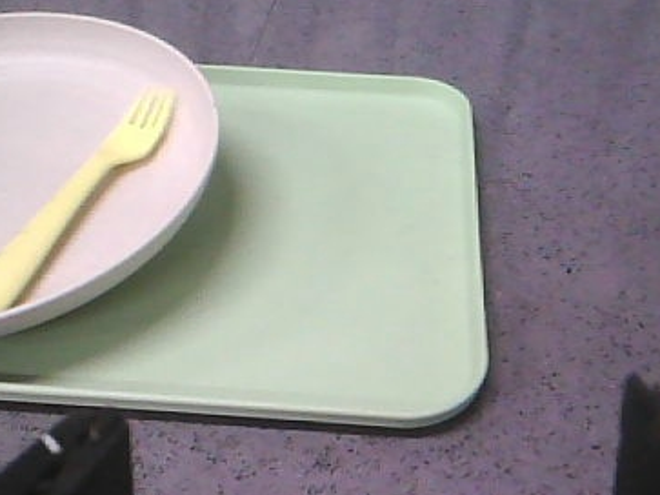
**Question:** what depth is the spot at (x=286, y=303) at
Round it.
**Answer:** approx. 39 cm

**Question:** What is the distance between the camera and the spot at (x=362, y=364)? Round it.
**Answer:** approx. 37 cm

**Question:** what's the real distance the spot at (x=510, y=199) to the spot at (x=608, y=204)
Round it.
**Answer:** approx. 5 cm

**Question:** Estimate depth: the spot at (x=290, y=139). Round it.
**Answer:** approx. 50 cm

